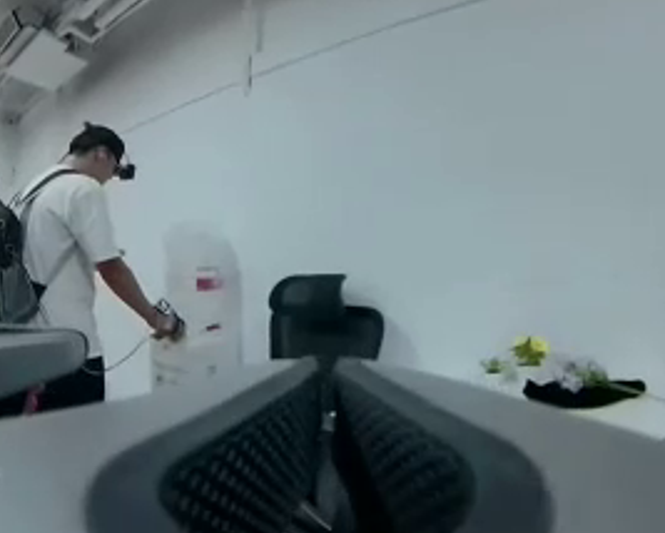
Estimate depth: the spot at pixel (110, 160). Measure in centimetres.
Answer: 143.4 cm
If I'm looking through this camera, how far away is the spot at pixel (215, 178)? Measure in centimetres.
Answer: 197.3 cm
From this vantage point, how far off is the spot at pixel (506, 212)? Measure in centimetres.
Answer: 123.9 cm
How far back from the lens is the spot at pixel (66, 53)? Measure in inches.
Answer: 97.6 in
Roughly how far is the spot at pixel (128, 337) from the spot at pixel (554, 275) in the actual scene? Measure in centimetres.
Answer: 246.1 cm
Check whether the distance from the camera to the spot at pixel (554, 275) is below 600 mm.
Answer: No
